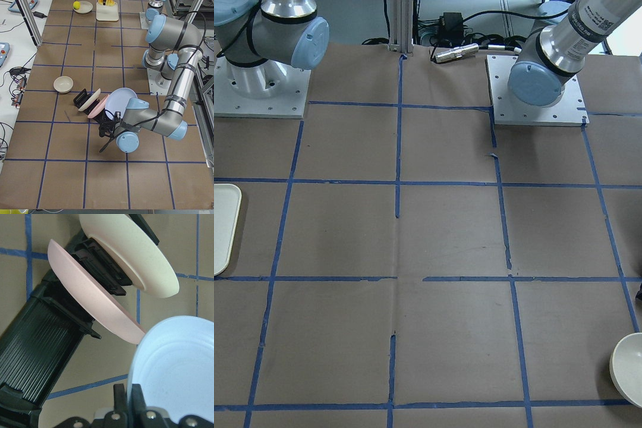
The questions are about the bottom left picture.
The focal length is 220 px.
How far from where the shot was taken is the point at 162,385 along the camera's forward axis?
0.628 feet

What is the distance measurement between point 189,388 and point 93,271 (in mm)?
218

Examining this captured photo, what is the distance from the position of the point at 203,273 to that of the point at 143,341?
1.860 feet

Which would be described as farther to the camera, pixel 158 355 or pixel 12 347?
pixel 12 347

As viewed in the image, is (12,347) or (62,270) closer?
(62,270)

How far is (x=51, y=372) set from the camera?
35.1cm

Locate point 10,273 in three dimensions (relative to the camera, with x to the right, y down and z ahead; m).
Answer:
(-0.146, -0.072, 0.328)

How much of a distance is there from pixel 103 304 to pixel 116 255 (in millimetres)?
88

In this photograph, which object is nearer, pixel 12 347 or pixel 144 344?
pixel 144 344

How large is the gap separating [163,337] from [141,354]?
1.36 inches

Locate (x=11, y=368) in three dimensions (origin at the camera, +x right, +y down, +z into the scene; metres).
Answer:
(-0.137, 0.069, 0.315)

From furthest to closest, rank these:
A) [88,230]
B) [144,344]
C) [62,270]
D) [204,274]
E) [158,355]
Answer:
[204,274]
[88,230]
[62,270]
[158,355]
[144,344]

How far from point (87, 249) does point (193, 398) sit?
0.795 feet

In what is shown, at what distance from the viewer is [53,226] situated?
0.36 metres

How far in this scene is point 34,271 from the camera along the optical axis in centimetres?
35.0

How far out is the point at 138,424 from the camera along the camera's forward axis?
0.11 meters

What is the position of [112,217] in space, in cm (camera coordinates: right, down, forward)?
(0.7, -11.8, 24.9)

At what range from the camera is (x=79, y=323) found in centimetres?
35.6

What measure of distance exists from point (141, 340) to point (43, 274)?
9.59 inches

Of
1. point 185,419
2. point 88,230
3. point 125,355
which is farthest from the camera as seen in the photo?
point 125,355

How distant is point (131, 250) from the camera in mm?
258

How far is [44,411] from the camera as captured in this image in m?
0.37

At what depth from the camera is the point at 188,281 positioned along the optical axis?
0.61 meters
